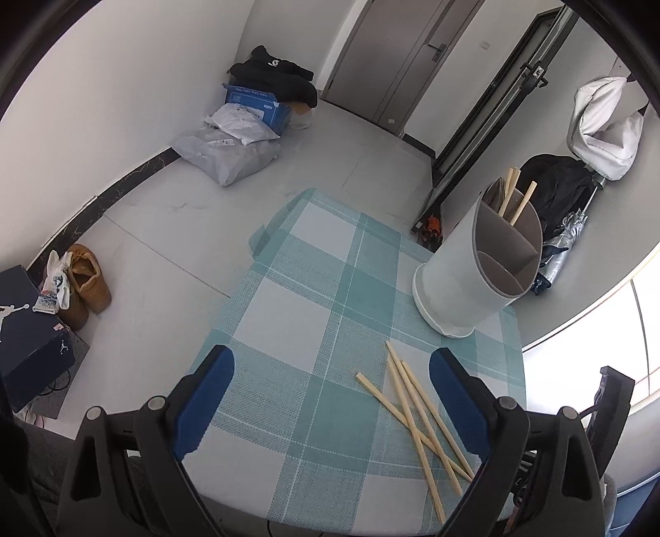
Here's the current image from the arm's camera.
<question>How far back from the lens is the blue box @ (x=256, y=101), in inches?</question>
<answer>36.8 in</answer>
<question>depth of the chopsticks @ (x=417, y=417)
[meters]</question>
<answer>0.220 m</answer>
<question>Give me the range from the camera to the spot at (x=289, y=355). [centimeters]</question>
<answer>21.2 cm</answer>
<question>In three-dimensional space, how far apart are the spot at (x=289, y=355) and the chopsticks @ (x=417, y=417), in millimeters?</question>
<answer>144 mm</answer>
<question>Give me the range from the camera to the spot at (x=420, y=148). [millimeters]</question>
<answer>2118 mm</answer>
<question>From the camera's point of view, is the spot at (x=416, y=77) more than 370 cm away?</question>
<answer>no</answer>
